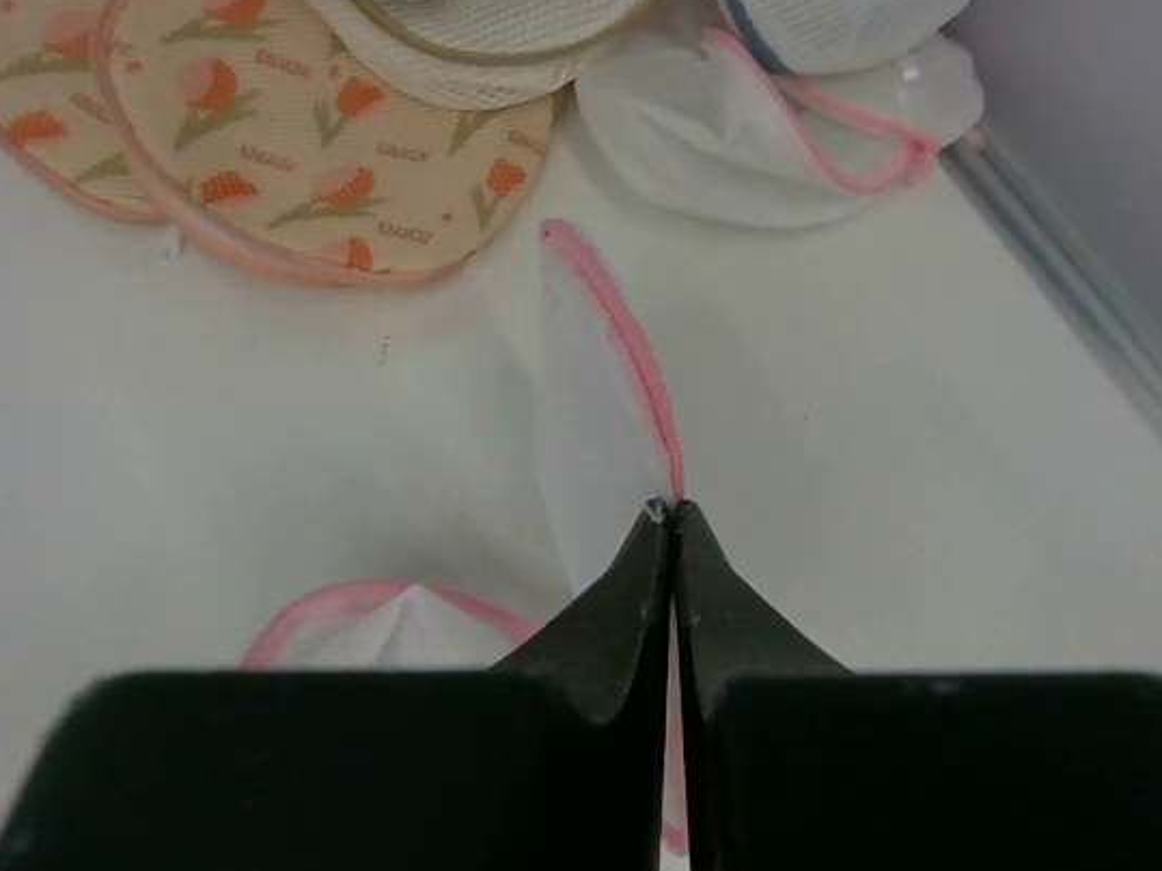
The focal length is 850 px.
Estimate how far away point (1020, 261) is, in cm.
42.2
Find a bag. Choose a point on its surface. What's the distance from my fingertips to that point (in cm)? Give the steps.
Where the fingertips would meet: pixel (668, 523), depth ≈ 14.9 cm
Bag: pixel (714, 139), depth ≈ 32.6 cm
Forward = object depth - fingertip depth = 32.6 - 14.9 = 17.7 cm
Right of the fingertips ≈ 1.6 cm
Down from the fingertips ≈ -12.4 cm
Straight-line distance = √(forward² + right² + down²) = √(17.7² + 1.6² + (-12.4)²) = 21.7 cm
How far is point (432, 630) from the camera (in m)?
0.304
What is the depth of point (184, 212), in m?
0.325
